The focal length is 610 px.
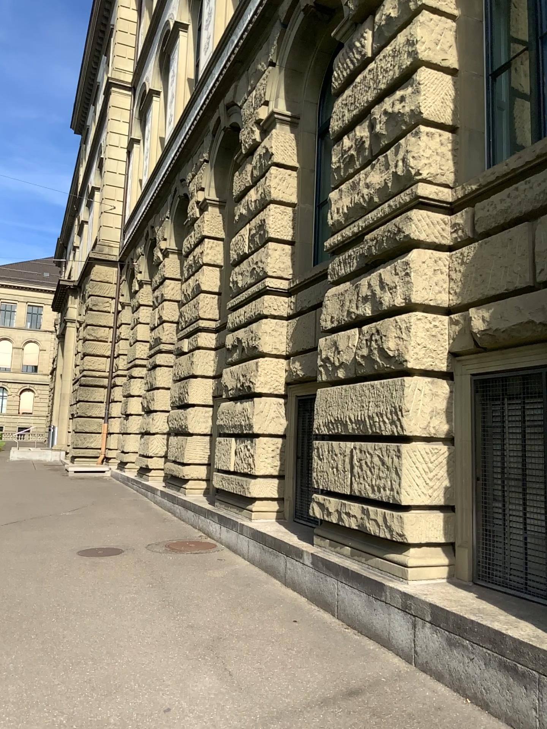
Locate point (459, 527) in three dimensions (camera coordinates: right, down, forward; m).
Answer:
(1.40, 1.28, 4.54)

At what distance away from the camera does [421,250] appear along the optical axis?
15.7 feet

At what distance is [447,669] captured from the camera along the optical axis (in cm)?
366

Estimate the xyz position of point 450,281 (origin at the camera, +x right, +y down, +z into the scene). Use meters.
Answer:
(1.37, -0.58, 4.68)

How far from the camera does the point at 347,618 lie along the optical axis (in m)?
4.70

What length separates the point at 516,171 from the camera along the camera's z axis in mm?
4312

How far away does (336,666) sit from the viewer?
3949 millimetres

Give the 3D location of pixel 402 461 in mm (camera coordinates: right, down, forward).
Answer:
(983, 797, 4613)

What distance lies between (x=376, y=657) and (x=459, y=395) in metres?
1.97

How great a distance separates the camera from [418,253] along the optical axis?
4781 mm

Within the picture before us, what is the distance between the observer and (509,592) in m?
4.22

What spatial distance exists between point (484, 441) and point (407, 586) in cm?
120

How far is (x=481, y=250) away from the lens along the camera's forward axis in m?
4.51

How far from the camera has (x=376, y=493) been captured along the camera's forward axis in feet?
15.9
